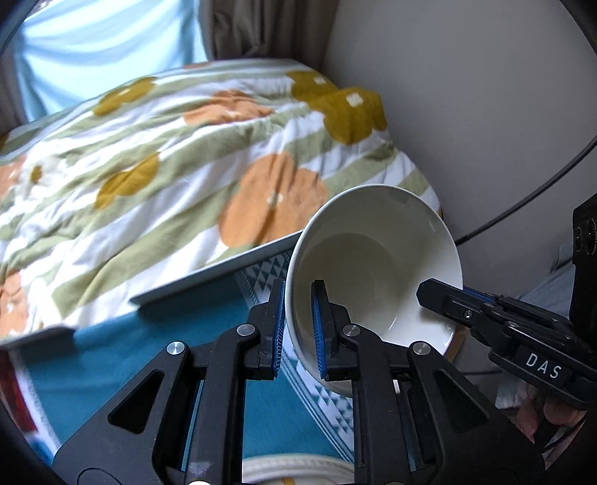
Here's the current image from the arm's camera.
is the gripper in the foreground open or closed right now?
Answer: partly open
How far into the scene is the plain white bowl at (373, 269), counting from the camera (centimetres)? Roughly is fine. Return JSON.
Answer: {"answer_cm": 15}
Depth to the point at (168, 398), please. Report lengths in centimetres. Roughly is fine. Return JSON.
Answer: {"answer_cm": 4}
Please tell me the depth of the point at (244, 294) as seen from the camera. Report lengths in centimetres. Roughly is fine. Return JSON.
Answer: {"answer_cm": 25}
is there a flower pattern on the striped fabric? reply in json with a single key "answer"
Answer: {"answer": "yes"}
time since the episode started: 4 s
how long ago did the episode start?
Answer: 4 seconds ago
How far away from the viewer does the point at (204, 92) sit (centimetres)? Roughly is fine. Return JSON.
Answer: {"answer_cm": 65}
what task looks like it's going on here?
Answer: a gripper seems to be handling a white bowl above a blue cloth.
